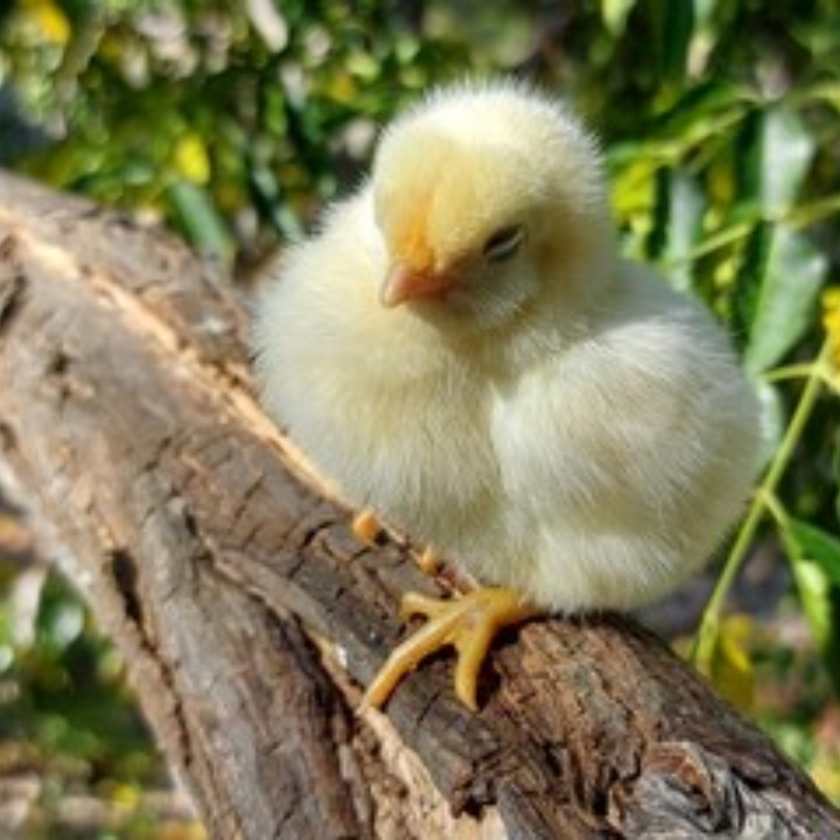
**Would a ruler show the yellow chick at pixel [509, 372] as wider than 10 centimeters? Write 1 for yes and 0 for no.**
0

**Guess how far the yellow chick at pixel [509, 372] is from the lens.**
46.6 centimeters from the camera.

